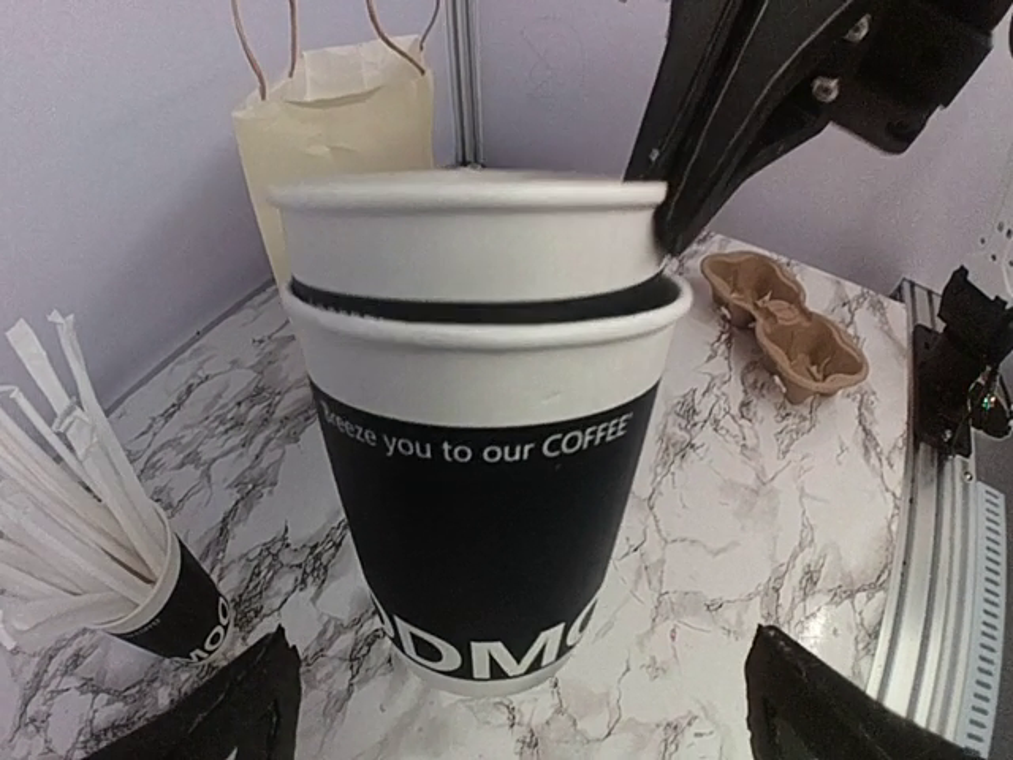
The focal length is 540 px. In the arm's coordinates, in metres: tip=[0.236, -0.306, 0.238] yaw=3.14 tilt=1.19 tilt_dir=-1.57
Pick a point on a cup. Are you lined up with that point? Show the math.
Cup: at (483, 415)
Going straight down, the gripper lands at: (526, 758)
Gap right in the image ≈ -0.005 m
Gap up in the image ≈ 0.027 m
Image right, in the arm's axes = (cos(yaw), sin(yaw)) = (cos(3.14), sin(3.14)) = (-1.000, 0.002)
Image up, in the arm's axes = (-sin(yaw), cos(yaw)) = (-0.002, -1.000)
Move = gap right × image right + gap up × image up = -0.005 × (-1.000, 0.002) + 0.027 × (-0.002, -1.000) = (0.005, -0.027) m
New position = tip + move = (0.236, -0.306) + (0.005, -0.027) = (0.241, -0.333) m
Length of the move = √(0.005² + (-0.027)²) = 0.027 m
Lined up (within 0.02 m)? 0.027 ≥ 0.02, so no
